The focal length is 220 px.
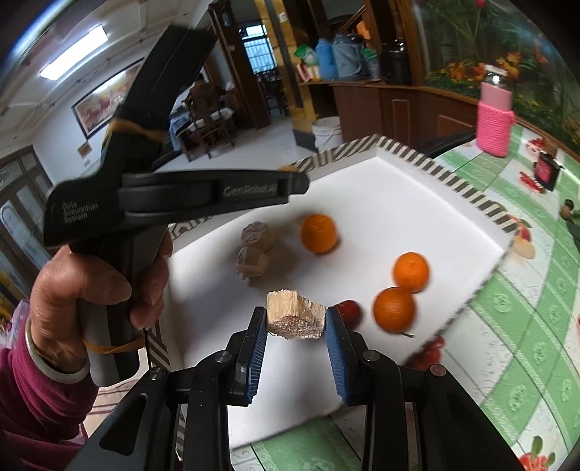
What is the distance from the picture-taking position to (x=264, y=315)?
4.47 inches

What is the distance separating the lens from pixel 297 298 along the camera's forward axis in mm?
114

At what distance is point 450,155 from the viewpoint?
28.4 cm

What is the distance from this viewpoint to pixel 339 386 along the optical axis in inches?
2.92

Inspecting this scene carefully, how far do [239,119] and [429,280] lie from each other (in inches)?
157.72

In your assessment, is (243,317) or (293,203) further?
(293,203)

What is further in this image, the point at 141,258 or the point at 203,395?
the point at 141,258

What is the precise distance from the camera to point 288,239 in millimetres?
221

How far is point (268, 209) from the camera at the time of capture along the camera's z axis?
25.8 centimetres

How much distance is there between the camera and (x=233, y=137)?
3.139 meters

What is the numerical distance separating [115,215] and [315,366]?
145 mm

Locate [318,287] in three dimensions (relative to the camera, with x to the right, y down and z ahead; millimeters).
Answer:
(22, 24, 181)

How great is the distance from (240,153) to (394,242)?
2.834m

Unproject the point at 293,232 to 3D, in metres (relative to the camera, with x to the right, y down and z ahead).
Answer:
(0.002, -0.026, 0.227)

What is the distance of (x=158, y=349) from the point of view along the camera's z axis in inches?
5.49

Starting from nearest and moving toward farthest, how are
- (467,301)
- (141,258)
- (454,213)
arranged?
(141,258) < (467,301) < (454,213)

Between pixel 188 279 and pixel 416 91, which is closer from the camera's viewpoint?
pixel 188 279

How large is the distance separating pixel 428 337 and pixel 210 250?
224 millimetres

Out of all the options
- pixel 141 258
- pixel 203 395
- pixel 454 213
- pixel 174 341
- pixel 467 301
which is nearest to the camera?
pixel 203 395

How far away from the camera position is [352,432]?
0.111 m

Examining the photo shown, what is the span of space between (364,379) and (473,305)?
0.479 ft

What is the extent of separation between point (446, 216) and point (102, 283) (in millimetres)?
286

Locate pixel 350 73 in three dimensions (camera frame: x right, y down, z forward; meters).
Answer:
(0.379, -1.198, 1.042)
